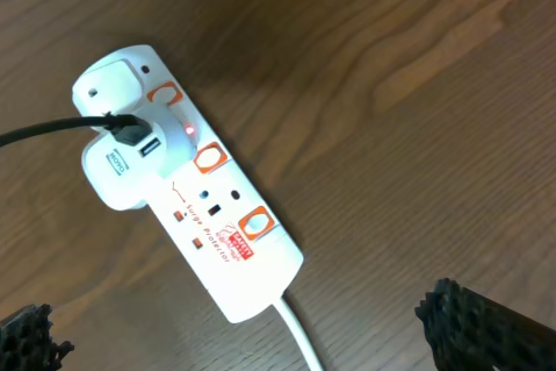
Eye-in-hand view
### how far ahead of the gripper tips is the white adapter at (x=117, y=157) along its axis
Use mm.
145 mm

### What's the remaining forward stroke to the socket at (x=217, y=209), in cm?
15.4 cm

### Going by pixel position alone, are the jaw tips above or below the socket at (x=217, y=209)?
below

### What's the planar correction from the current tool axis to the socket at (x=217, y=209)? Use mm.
left by 5 mm and down by 46 mm

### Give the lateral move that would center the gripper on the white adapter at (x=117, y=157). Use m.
left by 0.066 m

